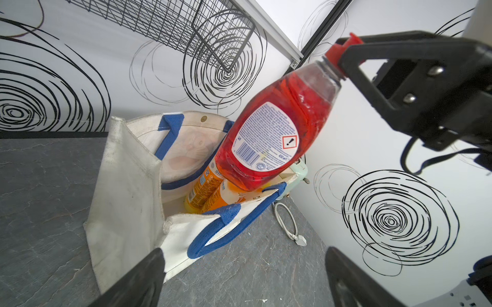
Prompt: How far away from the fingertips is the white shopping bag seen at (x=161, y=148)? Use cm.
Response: About 24 cm.

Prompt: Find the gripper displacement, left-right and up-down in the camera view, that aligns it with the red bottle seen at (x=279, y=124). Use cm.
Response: 4 cm right, then 4 cm up.

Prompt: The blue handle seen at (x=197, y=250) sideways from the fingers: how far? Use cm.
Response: 6 cm left.

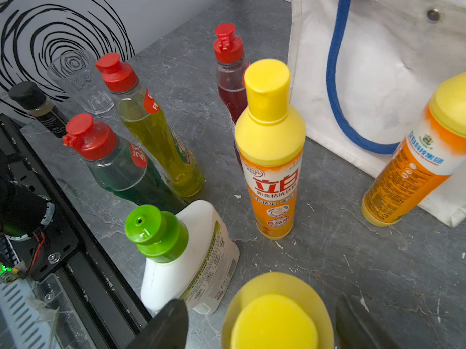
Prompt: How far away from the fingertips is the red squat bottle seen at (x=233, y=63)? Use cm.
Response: About 22 cm.

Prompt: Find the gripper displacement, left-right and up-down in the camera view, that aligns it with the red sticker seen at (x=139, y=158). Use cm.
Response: 12 cm left, then 1 cm up.

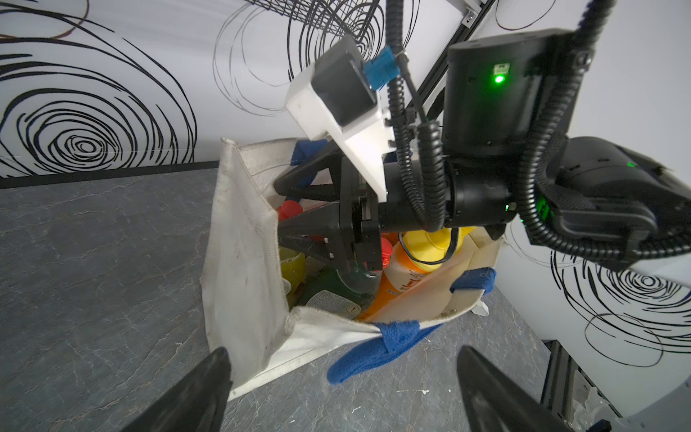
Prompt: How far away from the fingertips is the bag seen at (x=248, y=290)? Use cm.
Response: About 13 cm.

